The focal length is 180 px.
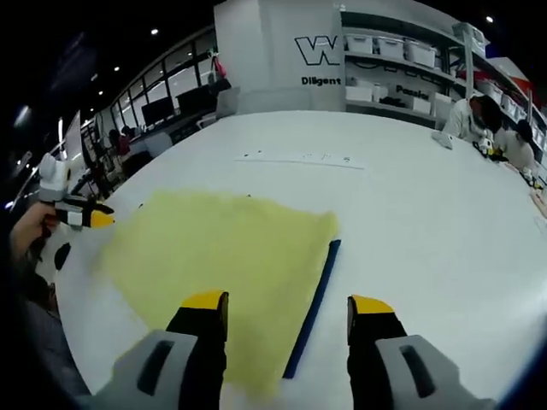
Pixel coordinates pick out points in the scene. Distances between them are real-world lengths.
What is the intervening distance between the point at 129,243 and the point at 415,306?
0.40m

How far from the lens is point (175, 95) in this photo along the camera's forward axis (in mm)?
2783

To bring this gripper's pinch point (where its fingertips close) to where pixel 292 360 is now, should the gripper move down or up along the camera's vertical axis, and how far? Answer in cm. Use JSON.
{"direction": "down", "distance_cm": 5.7}

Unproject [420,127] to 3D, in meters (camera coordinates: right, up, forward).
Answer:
(0.637, 0.401, 0.586)

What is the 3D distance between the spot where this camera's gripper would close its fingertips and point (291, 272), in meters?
0.04

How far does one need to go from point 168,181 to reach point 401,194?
486 mm

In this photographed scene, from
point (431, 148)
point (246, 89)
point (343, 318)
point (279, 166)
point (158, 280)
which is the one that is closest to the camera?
point (343, 318)

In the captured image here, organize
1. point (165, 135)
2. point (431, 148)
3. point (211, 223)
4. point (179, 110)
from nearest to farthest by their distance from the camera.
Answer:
point (211, 223) < point (431, 148) < point (165, 135) < point (179, 110)

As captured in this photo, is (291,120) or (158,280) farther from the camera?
(291,120)

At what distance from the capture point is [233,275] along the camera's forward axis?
6.71 inches

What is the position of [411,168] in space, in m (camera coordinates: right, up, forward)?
(0.270, 0.095, 0.301)

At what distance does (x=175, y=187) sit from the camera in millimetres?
340

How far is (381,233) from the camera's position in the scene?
192 millimetres

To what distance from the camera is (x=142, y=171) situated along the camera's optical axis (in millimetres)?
496

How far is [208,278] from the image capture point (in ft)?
0.56

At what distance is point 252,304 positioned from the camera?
5.73 inches

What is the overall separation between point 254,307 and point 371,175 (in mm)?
278

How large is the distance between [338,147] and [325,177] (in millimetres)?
150

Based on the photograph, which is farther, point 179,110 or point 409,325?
point 179,110

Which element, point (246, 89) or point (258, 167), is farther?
point (246, 89)

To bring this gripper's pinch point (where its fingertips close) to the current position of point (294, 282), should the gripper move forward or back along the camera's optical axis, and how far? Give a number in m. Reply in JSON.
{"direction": "forward", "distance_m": 0.029}

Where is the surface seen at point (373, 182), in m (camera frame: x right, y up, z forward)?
(0.151, 0.053, 0.272)

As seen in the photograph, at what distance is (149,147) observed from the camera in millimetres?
1733

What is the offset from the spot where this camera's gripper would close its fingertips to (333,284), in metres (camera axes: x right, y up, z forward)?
(0.036, -0.011, 0.028)

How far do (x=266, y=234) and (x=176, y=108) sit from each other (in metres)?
4.05

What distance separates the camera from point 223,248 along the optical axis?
19.7 centimetres

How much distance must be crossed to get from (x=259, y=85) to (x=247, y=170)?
2.33 m
